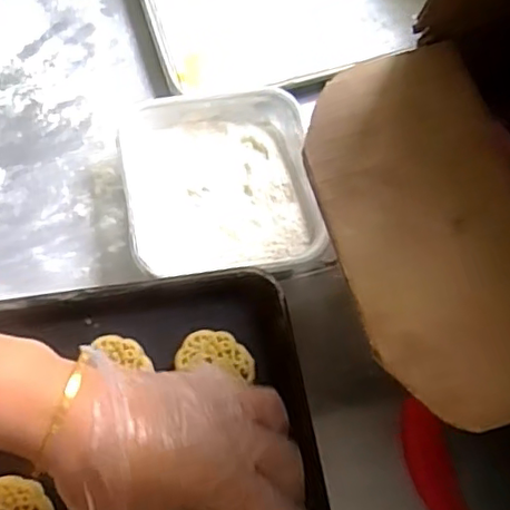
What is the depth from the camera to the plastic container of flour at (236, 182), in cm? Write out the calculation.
Opposite edges: (123, 190), (313, 192)
Actual size parallel to the image plane ≈ 16.3 cm
Apparent size = √((313 − 123)² + (192 − 190)²) = 190 px
Focal length ≈ 660 px
Depth = focal length × actual size ÷ apparent size = 660 × 16.3 ÷ 190 = 56.6 cm
